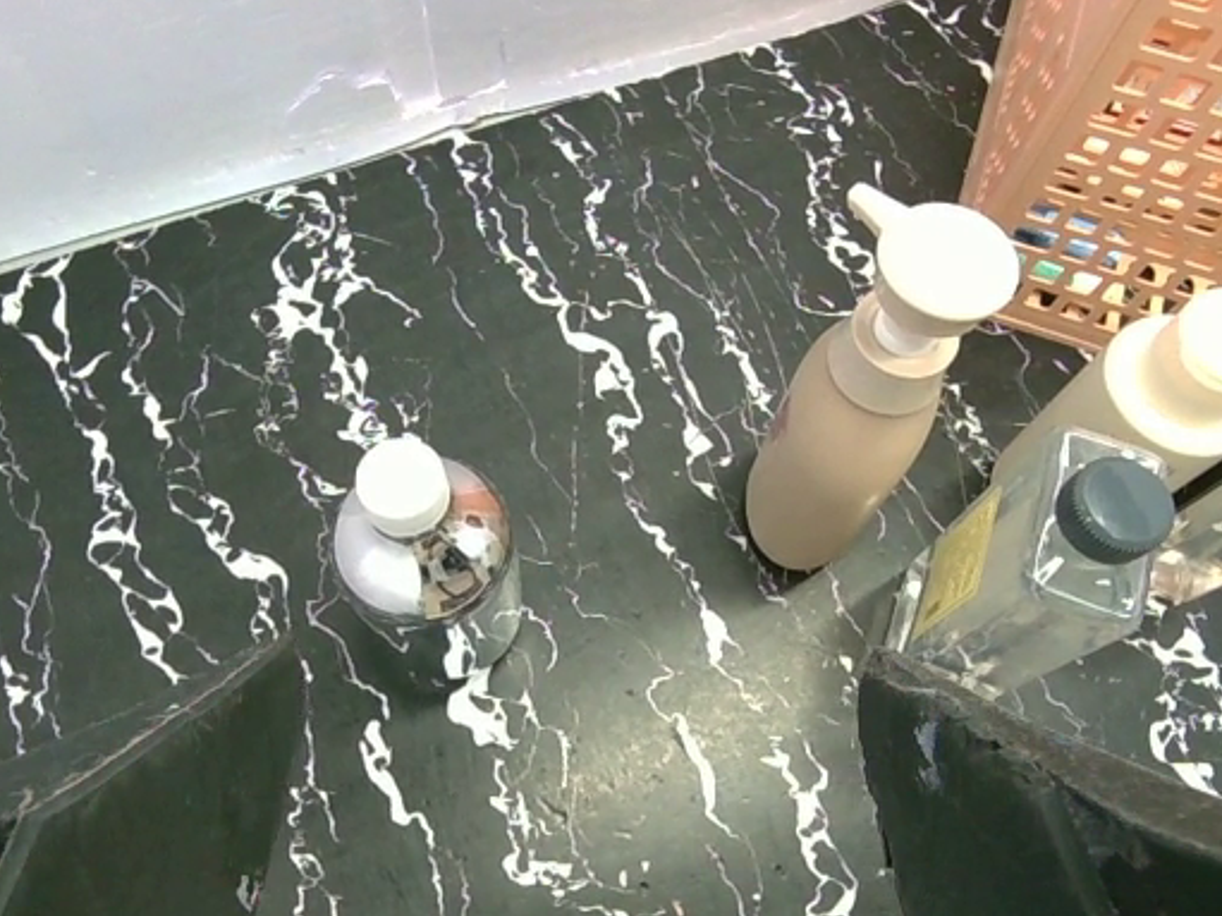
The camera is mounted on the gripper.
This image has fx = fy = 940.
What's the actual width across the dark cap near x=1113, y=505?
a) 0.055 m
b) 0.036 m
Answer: b)
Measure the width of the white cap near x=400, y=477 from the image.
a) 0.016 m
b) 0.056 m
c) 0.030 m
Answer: c)
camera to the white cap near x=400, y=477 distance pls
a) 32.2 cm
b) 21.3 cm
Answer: a)
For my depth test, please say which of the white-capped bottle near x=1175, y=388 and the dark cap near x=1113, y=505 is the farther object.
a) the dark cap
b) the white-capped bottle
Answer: b)
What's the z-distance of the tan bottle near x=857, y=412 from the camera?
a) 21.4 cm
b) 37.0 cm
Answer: b)
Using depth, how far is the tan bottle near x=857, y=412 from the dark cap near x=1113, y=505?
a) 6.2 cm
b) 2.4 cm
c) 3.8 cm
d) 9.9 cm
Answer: d)
